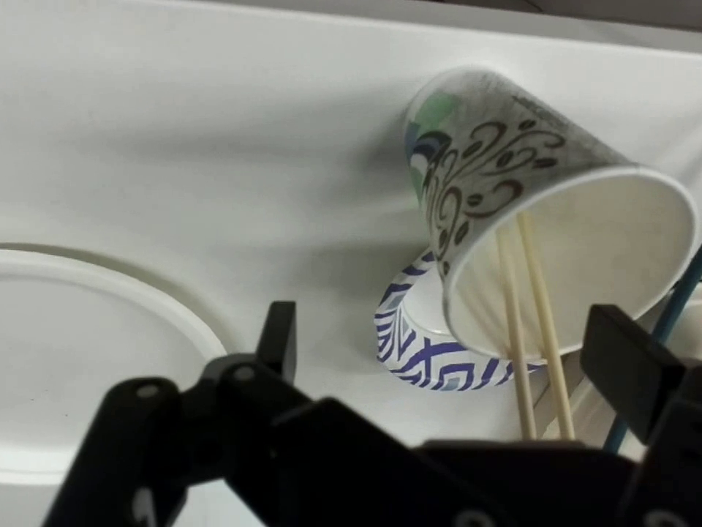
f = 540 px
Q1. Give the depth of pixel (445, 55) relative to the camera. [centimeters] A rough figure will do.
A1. roughly 24 cm

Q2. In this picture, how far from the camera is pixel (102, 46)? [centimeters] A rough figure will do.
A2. roughly 21 cm

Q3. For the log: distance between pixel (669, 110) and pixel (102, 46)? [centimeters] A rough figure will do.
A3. roughly 27 cm

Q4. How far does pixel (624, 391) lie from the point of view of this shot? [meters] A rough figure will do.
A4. roughly 0.14 m

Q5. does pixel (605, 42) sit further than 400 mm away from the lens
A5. no

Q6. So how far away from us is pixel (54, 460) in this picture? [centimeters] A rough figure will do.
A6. roughly 38 cm

